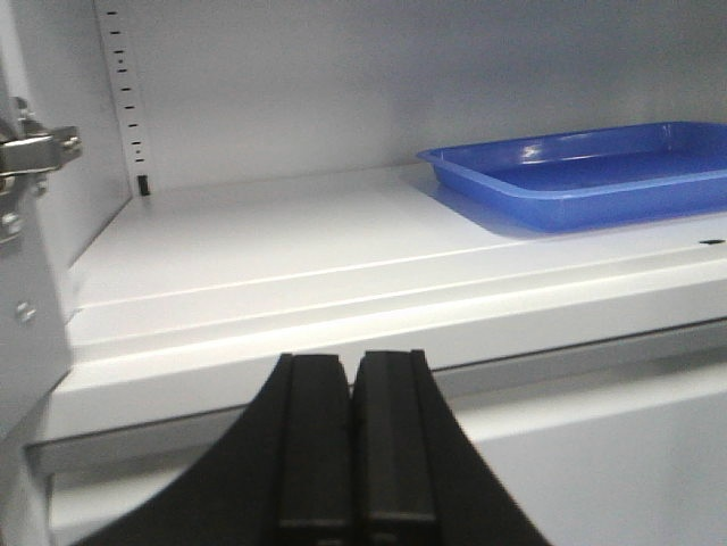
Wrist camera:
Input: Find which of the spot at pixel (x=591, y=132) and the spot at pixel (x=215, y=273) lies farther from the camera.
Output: The spot at pixel (x=591, y=132).
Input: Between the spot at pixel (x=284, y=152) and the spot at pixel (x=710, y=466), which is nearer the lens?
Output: The spot at pixel (x=710, y=466).
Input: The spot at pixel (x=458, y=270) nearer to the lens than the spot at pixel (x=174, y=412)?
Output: No.
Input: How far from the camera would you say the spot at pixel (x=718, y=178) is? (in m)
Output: 0.373 m.
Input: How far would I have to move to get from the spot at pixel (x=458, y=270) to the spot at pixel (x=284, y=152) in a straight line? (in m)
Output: 0.385 m.
